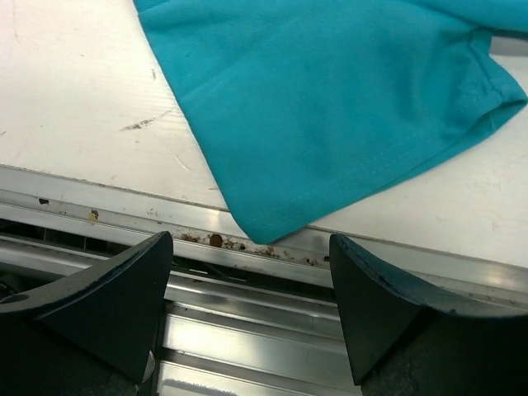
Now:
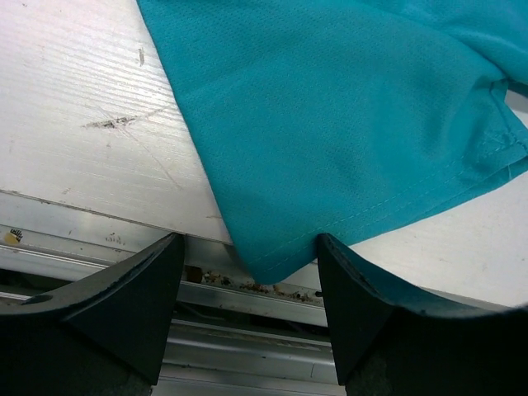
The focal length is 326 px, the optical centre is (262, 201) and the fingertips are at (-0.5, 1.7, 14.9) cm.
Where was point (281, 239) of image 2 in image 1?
[267, 206]
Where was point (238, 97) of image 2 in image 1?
[222, 93]
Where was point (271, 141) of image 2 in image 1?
[252, 124]
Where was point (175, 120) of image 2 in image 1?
[180, 116]
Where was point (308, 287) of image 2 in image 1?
[312, 251]
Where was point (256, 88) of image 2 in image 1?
[236, 83]
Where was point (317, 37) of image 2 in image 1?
[280, 32]
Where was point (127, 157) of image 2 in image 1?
[150, 149]
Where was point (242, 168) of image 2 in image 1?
[230, 149]
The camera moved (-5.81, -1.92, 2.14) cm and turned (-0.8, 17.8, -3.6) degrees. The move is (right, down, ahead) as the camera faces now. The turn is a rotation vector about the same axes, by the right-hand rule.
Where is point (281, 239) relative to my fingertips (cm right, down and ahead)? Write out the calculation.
In image 1: (267, 206)
Lens distortion: small
With the camera's turn undone = (267, 206) rotated by (0.8, -17.8, 3.6) degrees = (163, 199)
Disparity in x = 163 - 281 = -118 px
Pixels from centre = 163 - 262 = -99 px
Depth = (focal length * move right - pixels from centre * move ahead) / disparity = (326 * (-5.81) - (-99) * 2.14) / (-118) = (-1894.06 - (-211.86)) / (-118) = -1682.2 / (-118) = 14.3 cm
Right of the camera = (x - centre x) * depth / focal length = (281 - 262) * 14.3 / 326 = 0.8 cm
Down from the camera = (y - centre y) * depth / focal length = (239 - 201) * 14.3 / 326 = 1.7 cm
Offset = (right, down, depth) - fingertips = (0.8, 1.7, 14.3) - (-0.5, 1.7, 14.9) = (1.3, 0.0, -0.6) cm
Is that point where the fingertips would close? yes
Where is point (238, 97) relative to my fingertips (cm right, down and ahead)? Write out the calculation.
In image 1: (222, 93)
Lens distortion: small
With the camera's turn undone = (222, 93) rotated by (0.8, -17.8, 3.6) degrees = (119, 72)
Disparity in x = 119 - 238 = -119 px
Pixels from centre = 119 - 262 = -143 px
Depth = (focal length * move right - pixels from centre * move ahead) / disparity = (326 * (-5.81) - (-143) * 2.14) / (-119) = (-1894.06 - (-306.02)) / (-119) = -1588.04 / (-119) = 13.3 cm
Right of the camera = (x - centre x) * depth / focal length = (238 - 262) * 13.3 / 326 = -1.0 cm
Down from the camera = (y - centre y) * depth / focal length = (97 - 201) * 13.3 / 326 = -4.2 cm
Offset = (right, down, depth) - fingertips = (-1.0, -4.2, 13.3) - (-0.5, 1.7, 14.9) = (-0.5, -5.9, -1.6) cm
Is that point where the fingertips would close? no
